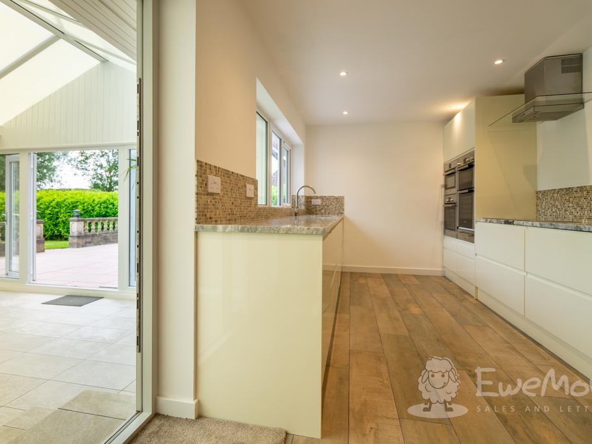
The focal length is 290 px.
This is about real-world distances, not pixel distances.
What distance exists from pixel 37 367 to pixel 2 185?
10.9 feet

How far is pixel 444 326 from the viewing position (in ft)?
8.37

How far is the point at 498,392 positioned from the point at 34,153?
5.29 metres

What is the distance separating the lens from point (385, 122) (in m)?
4.89

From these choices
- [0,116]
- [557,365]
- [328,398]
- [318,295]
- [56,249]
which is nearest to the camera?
[318,295]

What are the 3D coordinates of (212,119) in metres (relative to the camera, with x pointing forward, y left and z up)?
(1.57, 0.46, 0.56)

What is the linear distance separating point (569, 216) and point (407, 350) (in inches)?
88.8

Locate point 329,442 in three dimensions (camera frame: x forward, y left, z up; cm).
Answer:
(123, -15, -95)

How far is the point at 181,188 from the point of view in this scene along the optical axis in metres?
1.36

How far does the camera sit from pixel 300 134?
450 centimetres

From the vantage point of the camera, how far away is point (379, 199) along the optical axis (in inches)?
194

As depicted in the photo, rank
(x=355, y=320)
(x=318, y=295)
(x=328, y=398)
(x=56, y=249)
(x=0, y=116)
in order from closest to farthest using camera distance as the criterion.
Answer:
(x=318, y=295) < (x=328, y=398) < (x=355, y=320) < (x=0, y=116) < (x=56, y=249)

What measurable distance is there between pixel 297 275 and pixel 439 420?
996mm

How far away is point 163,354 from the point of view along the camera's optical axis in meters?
1.39

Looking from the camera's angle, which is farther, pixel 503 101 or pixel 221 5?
pixel 503 101

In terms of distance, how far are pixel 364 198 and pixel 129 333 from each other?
12.8 feet

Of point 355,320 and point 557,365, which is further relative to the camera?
point 355,320

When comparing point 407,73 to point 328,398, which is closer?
point 328,398

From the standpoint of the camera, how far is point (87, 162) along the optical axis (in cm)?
354

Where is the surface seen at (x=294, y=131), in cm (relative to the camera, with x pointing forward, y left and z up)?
(412, 2, 130)

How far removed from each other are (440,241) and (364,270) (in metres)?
1.31

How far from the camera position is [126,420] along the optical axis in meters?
1.31

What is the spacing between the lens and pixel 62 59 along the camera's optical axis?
9.38 feet
